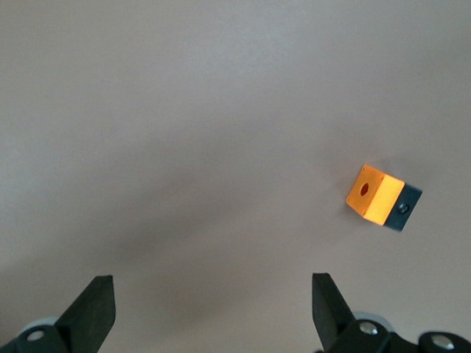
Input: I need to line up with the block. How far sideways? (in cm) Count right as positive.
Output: 22.0
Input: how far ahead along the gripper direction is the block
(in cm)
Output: 31.5
